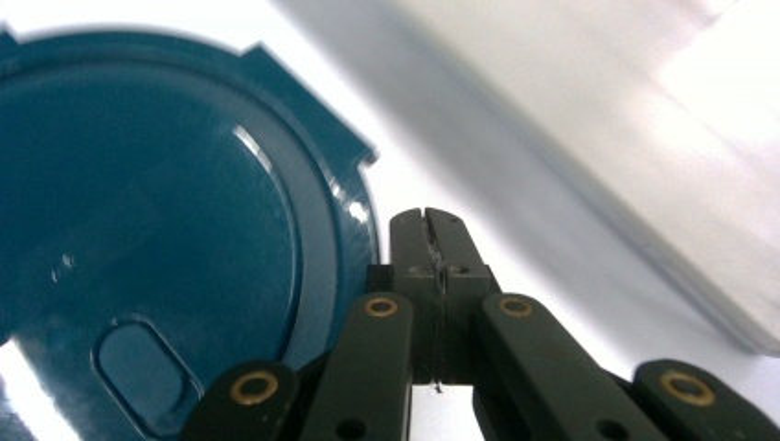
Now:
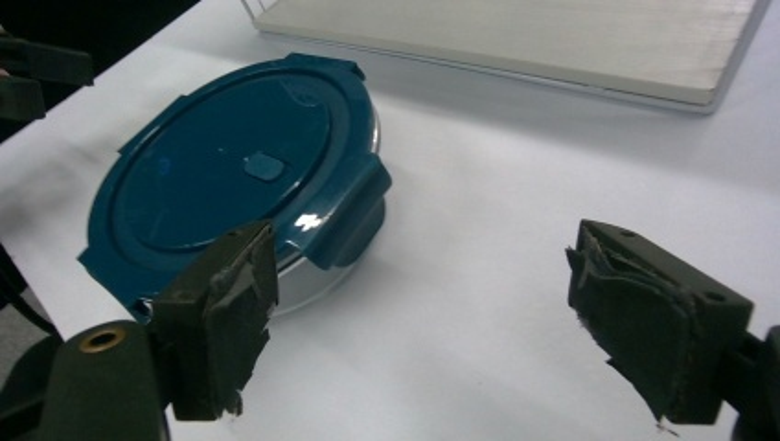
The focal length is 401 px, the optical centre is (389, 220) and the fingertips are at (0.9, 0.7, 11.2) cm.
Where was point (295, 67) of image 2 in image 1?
[259, 88]
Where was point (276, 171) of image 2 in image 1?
[166, 400]
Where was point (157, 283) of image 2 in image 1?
out of view
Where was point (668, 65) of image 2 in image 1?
[755, 279]
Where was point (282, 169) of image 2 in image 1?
[177, 397]
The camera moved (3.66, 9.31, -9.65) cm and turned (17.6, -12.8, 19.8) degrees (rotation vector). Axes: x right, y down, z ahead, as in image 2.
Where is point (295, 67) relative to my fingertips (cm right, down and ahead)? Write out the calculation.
Match in image 1: (259, 88)
Lens distortion: small
With the camera's turn undone = (259, 88) rotated by (-17.6, 12.8, -19.8) degrees = (341, 249)
Parallax in y = 249 - 67 = 182 px
Pixels from centre = 249 - 220 = 29 px
Depth = (focal length × move down - pixels from centre × move ahead) / parallax = (401 × 9.31 - 29 × (-9.65)) / 182 = (3733.31 - (-279.85)) / 182 = 4013.16 / 182 = 22.1 cm
Right of the camera = (x - centre x) × depth / focal length = (295 - 389) × 22.1 / 401 = -5.2 cm
Down from the camera = (y - centre y) × depth / focal length = (67 - 220) × 22.1 / 401 = -8.4 cm
From the fingertips = (right, down, depth) - fingertips = (-5.2, -8.4, 22.1) - (0.9, 0.7, 11.2) = (-6.1, -9.1, 10.9) cm
Between the fingers? no
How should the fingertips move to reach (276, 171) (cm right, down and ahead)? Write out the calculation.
Match in image 1: (166, 400)
Lens distortion: small
With the camera's turn undone = (166, 400) rotated by (-17.6, 12.8, -19.8) degrees = (338, 616)
Parallax in y = 616 - 171 = 445 px
Pixels from centre = 616 - 220 = 396 px
Depth = (focal length × move down - pixels from centre × move ahead) / parallax = (401 × 9.31 - 396 × (-9.65)) / 445 = (3733.31 - (-3821.4)) / 445 = 7554.71 / 445 = 17.0 cm
Right of the camera = (x - centre x) × depth / focal length = (276 - 389) × 17.0 / 401 = -4.8 cm
Down from the camera = (y - centre y) × depth / focal length = (171 - 220) × 17.0 / 401 = -2.1 cm
From the fingertips = (right, down, depth) - fingertips = (-4.8, -2.1, 17.0) - (0.9, 0.7, 11.2) = (-5.7, -2.8, 5.8) cm
Between the fingers? no
